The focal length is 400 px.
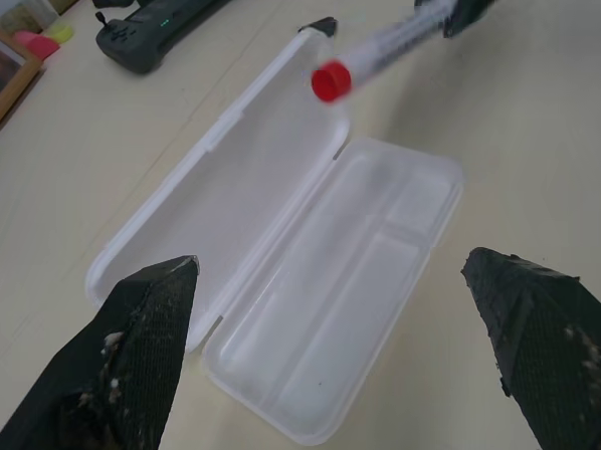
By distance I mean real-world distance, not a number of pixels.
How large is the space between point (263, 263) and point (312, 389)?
80 mm

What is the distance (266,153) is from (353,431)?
15.6 cm

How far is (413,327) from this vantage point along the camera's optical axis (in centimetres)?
21.8

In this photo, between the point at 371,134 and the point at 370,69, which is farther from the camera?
the point at 371,134

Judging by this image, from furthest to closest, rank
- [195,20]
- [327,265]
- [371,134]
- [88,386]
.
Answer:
[195,20] → [371,134] → [327,265] → [88,386]

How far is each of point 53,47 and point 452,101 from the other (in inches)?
19.71

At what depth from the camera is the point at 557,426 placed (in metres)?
0.067

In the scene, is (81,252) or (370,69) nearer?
(370,69)

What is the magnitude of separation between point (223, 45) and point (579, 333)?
0.440 meters

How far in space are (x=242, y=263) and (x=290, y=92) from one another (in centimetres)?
10.5

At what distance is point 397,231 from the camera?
25.2 centimetres

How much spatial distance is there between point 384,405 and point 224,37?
1.314ft

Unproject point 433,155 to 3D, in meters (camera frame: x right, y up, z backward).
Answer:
(0.093, 0.049, -0.280)

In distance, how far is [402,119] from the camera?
12.05 inches

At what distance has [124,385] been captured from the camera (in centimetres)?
6.1

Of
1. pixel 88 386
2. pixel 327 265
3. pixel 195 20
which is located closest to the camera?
pixel 88 386

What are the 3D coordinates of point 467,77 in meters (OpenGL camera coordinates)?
(0.133, 0.117, -0.315)

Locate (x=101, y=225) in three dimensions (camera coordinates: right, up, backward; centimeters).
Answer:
(-16.0, -0.1, -31.7)

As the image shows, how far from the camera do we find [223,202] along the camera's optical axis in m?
0.215

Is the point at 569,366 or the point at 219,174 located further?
the point at 219,174

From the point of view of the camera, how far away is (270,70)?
0.209m

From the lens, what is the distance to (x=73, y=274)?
295 millimetres

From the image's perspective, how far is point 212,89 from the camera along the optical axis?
1.271ft
